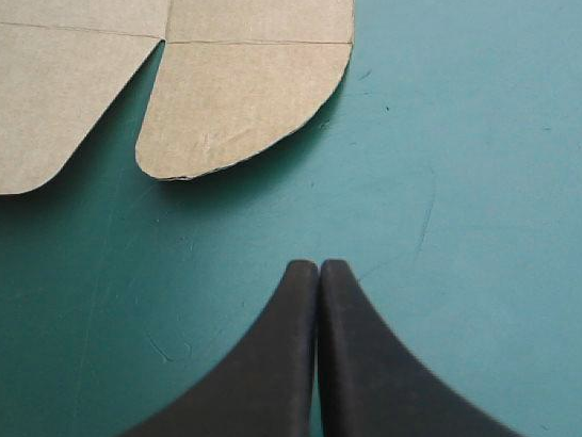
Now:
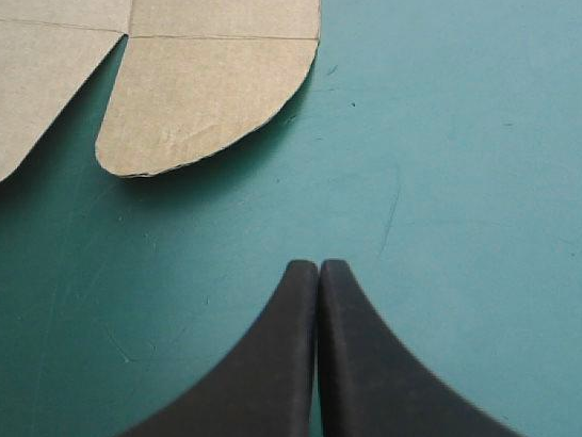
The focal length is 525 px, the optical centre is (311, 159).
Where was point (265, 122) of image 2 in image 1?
[300, 126]
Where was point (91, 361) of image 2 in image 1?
[130, 361]
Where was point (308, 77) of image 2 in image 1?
[342, 81]
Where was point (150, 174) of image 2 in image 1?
[188, 177]
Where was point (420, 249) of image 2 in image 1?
[456, 255]
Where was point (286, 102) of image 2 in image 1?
[320, 107]
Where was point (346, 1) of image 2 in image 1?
[381, 5]
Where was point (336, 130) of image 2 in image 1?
[370, 134]
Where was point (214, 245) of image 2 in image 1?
[250, 248]
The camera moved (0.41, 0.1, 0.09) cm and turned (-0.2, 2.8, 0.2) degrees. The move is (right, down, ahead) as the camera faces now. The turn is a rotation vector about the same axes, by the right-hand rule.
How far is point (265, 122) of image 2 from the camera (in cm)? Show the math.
Same point in image 1: (300, 126)
Lens distortion: small
Corrected for the turn = (300, 126) rotated by (0.2, -2.8, -0.2) degrees = (274, 124)
Shift in x = 274 - 265 = 9 px, too small to triangulate
Depth ≈ 23.8 cm
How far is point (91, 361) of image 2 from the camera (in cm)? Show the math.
Same point in image 1: (130, 361)
Lens distortion: small
Corrected for the turn = (130, 361) rotated by (0.2, -2.8, -0.2) degrees = (102, 363)
Shift in x = 102 - 91 = 11 px
Pixels from centre = 102 - 311 = -209 px
Depth = (focal length × move right - pixels from centre × move ahead) / shift = (525 × 0.41 - (-209) × 0.09) / 11 = (215.25 - (-18.81)) / 11 = 234.06 / 11 = 21.3 cm
